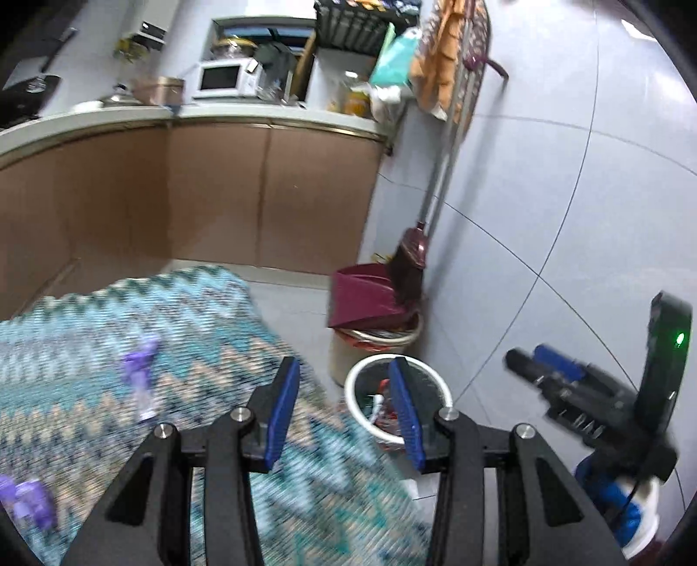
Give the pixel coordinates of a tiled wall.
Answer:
[566,195]

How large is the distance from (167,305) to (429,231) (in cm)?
60.9

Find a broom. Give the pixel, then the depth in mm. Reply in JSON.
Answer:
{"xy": [410, 265], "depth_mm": 661}

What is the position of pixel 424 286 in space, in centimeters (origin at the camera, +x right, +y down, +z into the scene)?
(26.3, -2.2, 85.6)

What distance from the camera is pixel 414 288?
63.5 cm

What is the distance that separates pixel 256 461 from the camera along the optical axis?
62mm

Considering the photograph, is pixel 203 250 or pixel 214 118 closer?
pixel 214 118

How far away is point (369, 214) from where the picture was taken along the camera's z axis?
110.4 cm

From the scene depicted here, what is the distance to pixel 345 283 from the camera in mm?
815

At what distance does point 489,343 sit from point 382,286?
402 mm

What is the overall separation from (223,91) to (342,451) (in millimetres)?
1707

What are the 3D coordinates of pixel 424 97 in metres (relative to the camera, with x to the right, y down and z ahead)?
(0.243, -0.600, 0.630)

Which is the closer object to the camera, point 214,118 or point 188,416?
point 188,416

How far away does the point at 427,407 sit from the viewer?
8.4cm

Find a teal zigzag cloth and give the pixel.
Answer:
[109, 348]

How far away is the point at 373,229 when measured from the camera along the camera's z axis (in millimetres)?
1075

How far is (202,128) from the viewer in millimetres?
800

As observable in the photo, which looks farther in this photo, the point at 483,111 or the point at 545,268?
the point at 483,111

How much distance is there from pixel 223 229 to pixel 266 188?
0.268 metres

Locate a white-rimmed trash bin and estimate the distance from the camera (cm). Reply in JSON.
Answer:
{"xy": [362, 383], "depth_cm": 62.6}

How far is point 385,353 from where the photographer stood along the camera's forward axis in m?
0.680
